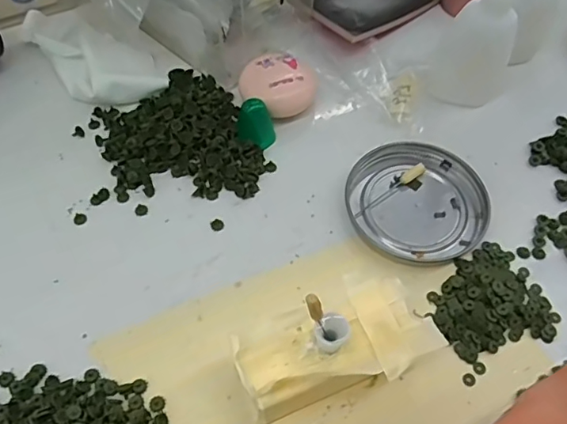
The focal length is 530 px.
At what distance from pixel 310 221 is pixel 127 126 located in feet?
0.42

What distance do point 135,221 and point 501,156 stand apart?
0.23m

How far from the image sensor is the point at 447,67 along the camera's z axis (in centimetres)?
33.6

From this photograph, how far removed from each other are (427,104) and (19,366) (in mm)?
278

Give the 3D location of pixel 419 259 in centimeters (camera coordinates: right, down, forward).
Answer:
(7.4, 2.6, 28.8)

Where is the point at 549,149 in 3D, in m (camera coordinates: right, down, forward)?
(0.164, -0.039, 0.325)

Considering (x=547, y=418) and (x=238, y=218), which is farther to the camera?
(x=238, y=218)

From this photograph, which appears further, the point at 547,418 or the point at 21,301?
the point at 21,301

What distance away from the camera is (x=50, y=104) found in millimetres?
344

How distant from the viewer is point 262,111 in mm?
315

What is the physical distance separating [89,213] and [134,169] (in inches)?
1.40

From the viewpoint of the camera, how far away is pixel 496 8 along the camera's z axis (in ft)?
0.98

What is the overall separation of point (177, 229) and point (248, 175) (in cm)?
5.2

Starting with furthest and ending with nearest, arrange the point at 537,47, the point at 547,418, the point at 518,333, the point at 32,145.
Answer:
the point at 537,47 > the point at 32,145 > the point at 518,333 > the point at 547,418

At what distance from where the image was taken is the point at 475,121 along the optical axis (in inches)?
13.22

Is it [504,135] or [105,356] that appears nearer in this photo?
[105,356]

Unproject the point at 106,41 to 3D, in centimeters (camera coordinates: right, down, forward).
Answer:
(-12.3, -11.9, 36.8)

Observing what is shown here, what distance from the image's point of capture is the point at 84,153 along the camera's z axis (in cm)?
32.3

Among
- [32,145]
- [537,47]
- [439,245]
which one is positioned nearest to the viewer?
[439,245]

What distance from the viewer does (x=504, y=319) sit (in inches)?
10.42

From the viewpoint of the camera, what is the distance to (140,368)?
25.5cm

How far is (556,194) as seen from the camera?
12.22 inches

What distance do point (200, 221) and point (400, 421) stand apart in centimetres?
14.7
